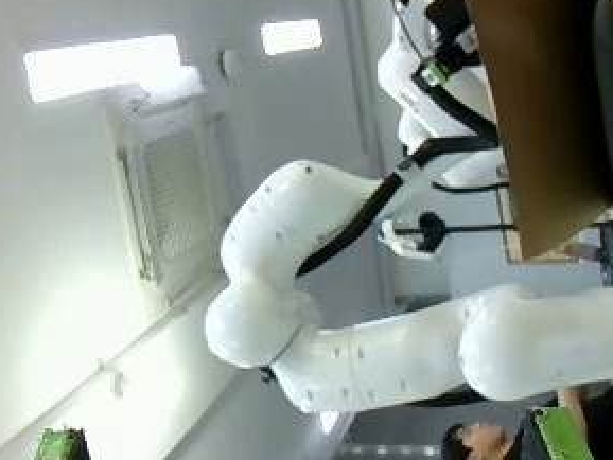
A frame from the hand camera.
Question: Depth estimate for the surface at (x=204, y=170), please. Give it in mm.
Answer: 3604 millimeters or so.

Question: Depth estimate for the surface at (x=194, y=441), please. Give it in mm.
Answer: 3349 millimeters or so.

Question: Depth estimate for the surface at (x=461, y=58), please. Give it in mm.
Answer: 824 millimeters or so.

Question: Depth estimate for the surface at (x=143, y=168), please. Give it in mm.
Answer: 3068 millimeters or so.

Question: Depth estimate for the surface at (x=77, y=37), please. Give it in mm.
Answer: 2753 millimeters or so.

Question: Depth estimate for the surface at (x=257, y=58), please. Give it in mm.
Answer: 4357 millimeters or so.

